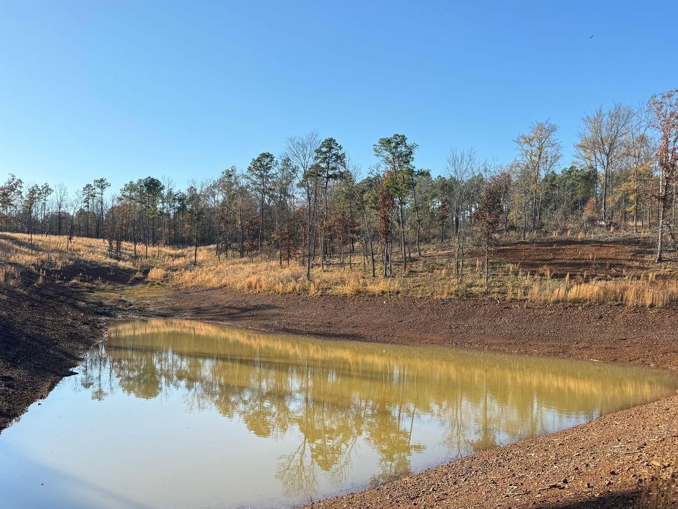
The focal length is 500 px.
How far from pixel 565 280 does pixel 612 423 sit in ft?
61.5

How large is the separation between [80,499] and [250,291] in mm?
29578

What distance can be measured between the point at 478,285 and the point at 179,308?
20649mm

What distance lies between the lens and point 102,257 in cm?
5633

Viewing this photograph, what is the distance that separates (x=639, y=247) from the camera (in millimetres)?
36085

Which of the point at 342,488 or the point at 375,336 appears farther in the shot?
the point at 375,336

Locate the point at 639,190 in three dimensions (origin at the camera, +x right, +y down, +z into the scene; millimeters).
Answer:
(26838, -5645, 47972)

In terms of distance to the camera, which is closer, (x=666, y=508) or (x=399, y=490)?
(x=666, y=508)

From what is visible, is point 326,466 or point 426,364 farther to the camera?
point 426,364

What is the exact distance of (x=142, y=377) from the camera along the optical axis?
16.4 meters

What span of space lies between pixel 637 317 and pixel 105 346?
915 inches

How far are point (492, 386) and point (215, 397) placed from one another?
8361mm

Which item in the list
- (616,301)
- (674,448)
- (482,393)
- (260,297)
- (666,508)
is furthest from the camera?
(260,297)

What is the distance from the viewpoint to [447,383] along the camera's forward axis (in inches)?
627

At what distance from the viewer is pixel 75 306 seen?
31677 millimetres

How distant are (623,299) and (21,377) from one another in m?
24.2

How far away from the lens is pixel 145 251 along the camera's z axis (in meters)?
65.0

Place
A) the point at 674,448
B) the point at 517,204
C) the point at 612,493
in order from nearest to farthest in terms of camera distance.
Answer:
the point at 612,493, the point at 674,448, the point at 517,204

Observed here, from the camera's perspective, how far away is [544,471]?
23.8 ft

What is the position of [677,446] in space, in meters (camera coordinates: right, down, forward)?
(4.52, 2.58, 7.03)

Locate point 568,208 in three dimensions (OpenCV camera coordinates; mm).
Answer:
(28432, -5607, 65700)

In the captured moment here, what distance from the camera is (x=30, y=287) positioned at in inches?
1272

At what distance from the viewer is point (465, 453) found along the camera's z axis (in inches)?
379
